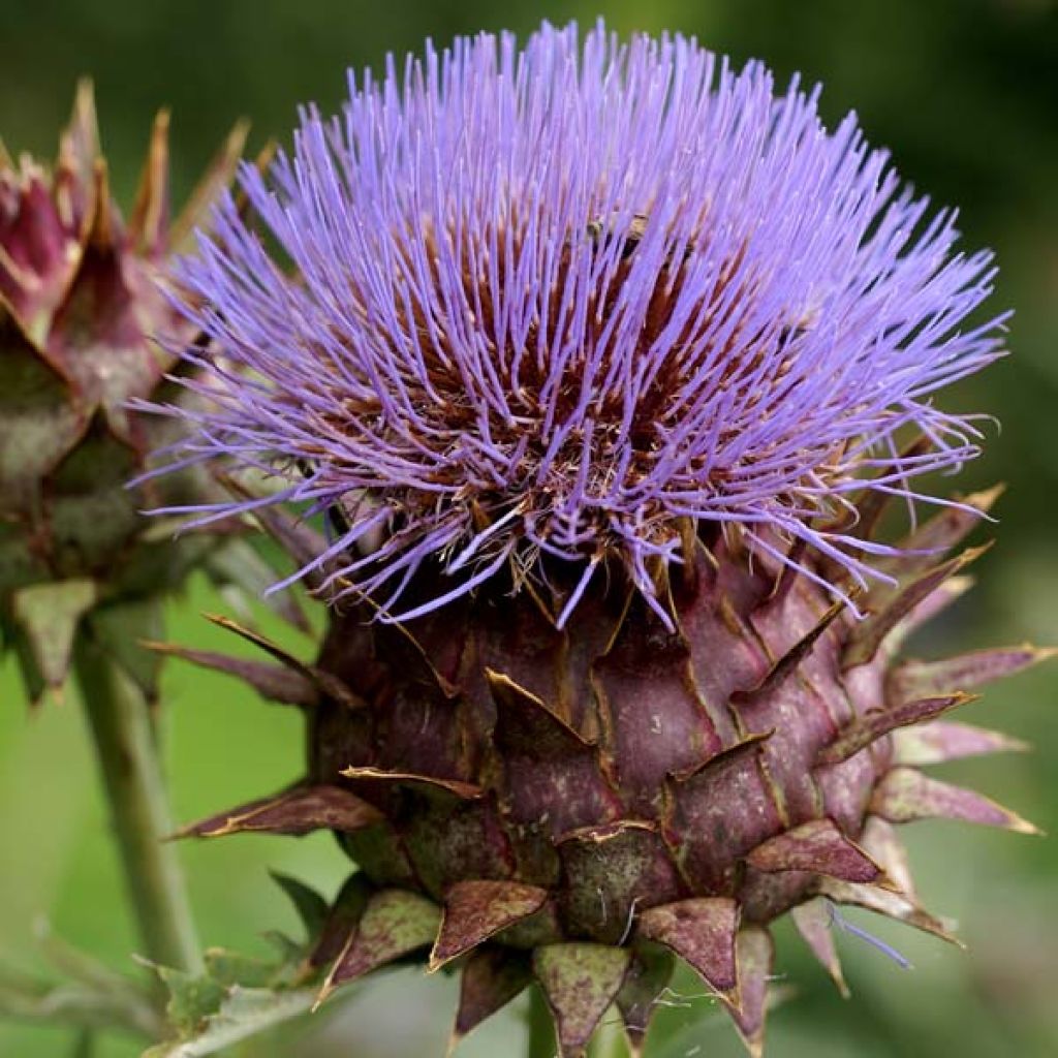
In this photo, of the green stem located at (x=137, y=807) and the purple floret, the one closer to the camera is the purple floret.
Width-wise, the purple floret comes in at 7 centimeters.
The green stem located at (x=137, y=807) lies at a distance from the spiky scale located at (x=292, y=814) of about 5 centimeters.
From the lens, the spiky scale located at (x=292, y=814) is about 22 centimeters away.
